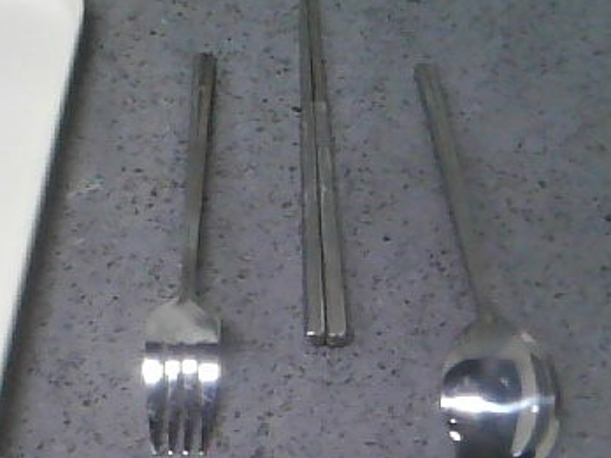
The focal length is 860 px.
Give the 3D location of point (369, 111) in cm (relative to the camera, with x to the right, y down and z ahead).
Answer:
(2.6, -4.7, 35.7)

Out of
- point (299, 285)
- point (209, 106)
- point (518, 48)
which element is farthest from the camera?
point (518, 48)

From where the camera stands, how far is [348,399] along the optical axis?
0.897ft

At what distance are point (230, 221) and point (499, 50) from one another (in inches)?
5.84

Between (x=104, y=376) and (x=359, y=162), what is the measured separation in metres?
0.130

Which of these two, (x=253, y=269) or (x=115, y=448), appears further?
(x=253, y=269)

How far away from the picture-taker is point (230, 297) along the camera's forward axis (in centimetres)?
29.6

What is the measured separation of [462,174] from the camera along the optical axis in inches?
13.12

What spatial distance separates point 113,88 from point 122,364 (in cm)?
13.2

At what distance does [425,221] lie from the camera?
0.322m

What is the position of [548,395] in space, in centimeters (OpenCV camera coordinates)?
(7.6, 5.2, 27.5)

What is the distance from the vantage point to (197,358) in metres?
0.274

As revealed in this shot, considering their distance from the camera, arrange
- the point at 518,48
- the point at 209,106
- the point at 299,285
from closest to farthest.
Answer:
the point at 299,285 < the point at 209,106 < the point at 518,48

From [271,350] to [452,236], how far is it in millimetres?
82

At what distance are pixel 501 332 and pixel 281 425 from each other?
7.9 centimetres

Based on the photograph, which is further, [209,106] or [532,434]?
[209,106]

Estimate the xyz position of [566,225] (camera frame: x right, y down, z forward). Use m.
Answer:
(0.094, -0.001, 0.324)

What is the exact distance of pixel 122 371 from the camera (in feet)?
0.902

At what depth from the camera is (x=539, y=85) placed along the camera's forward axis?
0.372 m

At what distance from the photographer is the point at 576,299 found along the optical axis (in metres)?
0.304

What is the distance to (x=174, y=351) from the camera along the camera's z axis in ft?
0.900

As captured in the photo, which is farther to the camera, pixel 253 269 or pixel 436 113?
pixel 436 113

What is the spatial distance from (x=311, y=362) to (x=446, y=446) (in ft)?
0.163
